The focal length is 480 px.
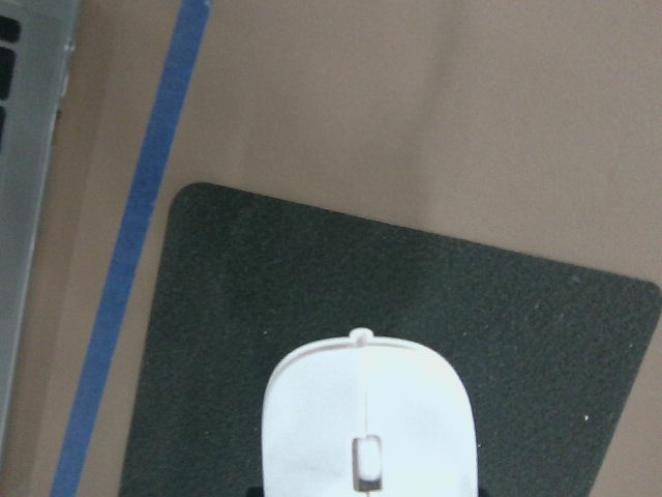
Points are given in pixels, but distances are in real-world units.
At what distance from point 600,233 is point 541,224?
25 millimetres

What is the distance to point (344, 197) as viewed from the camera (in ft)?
0.59

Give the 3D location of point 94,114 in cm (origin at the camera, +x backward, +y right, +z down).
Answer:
(-16.7, -8.2, -4.7)

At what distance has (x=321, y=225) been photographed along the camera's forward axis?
7.13 inches

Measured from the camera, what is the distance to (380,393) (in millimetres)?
125

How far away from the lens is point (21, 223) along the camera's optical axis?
0.551ft

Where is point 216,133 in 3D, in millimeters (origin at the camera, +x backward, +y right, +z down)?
(-171, -41, -42)

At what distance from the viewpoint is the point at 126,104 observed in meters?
0.17

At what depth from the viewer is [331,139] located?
175mm

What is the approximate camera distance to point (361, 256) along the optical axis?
18.4 cm

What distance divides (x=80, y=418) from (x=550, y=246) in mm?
199

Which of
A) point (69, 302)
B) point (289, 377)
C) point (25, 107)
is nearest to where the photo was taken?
point (289, 377)

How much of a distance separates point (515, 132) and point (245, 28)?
104 mm

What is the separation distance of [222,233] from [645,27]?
0.569ft

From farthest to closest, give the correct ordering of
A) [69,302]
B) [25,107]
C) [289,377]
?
[69,302] → [25,107] → [289,377]

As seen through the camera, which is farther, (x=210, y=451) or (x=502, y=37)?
(x=210, y=451)

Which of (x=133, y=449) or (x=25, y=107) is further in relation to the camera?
(x=133, y=449)

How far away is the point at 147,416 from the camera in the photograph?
0.19 metres

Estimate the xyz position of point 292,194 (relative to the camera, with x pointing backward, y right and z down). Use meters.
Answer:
(-0.178, -0.014, -0.021)

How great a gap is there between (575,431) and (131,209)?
20.3cm

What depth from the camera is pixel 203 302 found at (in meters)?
0.18

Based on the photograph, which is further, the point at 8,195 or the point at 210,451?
the point at 210,451

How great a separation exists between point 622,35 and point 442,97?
70 millimetres
